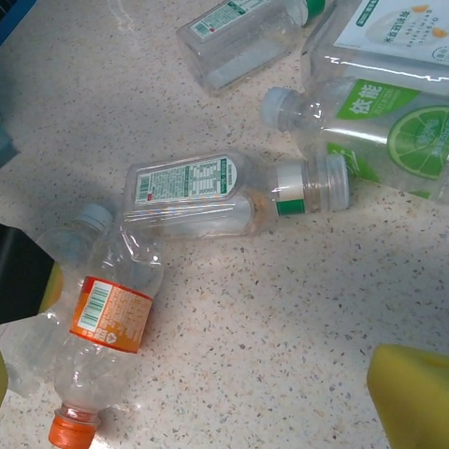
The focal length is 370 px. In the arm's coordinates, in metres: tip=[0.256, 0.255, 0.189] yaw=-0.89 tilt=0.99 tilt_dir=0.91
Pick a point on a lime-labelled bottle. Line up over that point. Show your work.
Lime-labelled bottle: at (404, 139)
Going straight down, the gripper lands at: (274, 400)
Error right in the image ≈ 0.105 m
Error up in the image ≈ 0.143 m
Image right, in the arm's axes = (cos(yaw), sin(yaw)) = (cos(-0.89), sin(-0.89)) = (0.629, -0.777)
Image up, in the arm's axes = (-sin(yaw), cos(yaw)) = (0.777, 0.629)
Move = error right × image right + error up × image up = 0.105 × (0.629, -0.777) + 0.143 × (0.777, 0.629) = (0.177, 0.008) m
Target = tip + move = (0.256, 0.255) + (0.177, 0.008) = (0.433, 0.263) m
Distance to move = √(0.177² + 0.008²) = 0.177 m
Lined up before the move (within 0.02 m)? 0.177 ≥ 0.02, so no
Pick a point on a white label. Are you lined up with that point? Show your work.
White label: at (437, 32)
Going straight down, the gripper lands at: (274, 400)
Error right in the image ≈ 0.149 m
Error up in the image ≈ 0.228 m
Image right, in the arm's axes = (cos(yaw), sin(yaw)) = (cos(-0.89), sin(-0.89)) = (0.629, -0.777)
Image up, in the arm's axes = (-sin(yaw), cos(yaw)) = (0.777, 0.629)
Move = error right × image right + error up × image up = 0.149 × (0.629, -0.777) + 0.228 × (0.777, 0.629) = (0.271, 0.028) m
Target = tip + move = (0.256, 0.255) + (0.271, 0.028) = (0.527, 0.283) m
Distance to move = √(0.271² + 0.028²) = 0.272 m
Lined up (within 0.02 m)? 0.272 ≥ 0.02, so no
